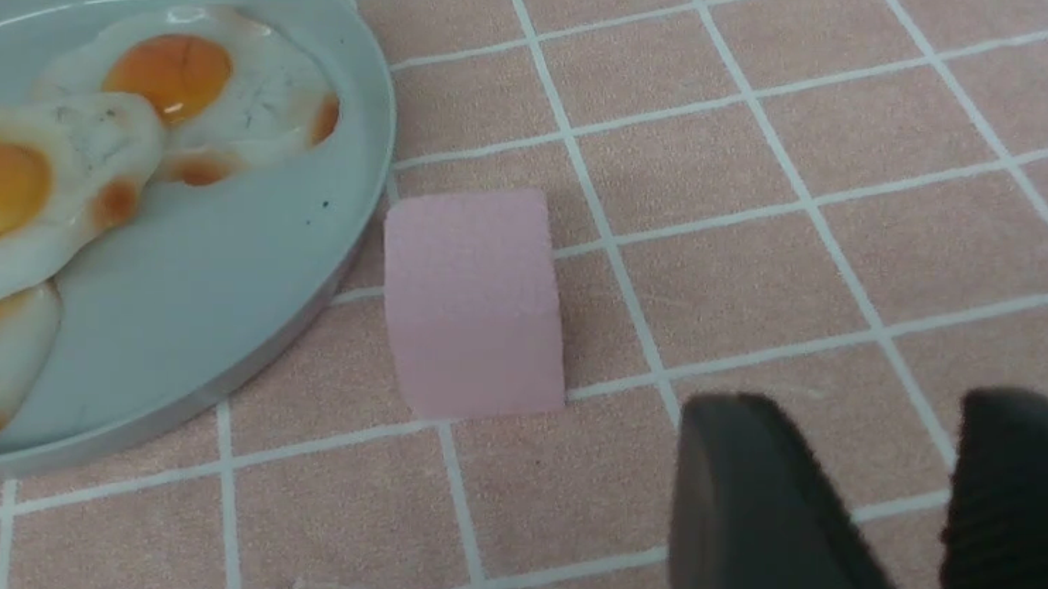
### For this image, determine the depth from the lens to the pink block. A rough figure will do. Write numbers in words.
twenty-five centimetres

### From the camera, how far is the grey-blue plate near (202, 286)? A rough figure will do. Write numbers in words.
thirty-one centimetres

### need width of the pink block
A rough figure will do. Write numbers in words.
three centimetres

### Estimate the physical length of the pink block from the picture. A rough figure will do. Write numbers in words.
five centimetres

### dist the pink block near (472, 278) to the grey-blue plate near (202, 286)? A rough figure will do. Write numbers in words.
eight centimetres

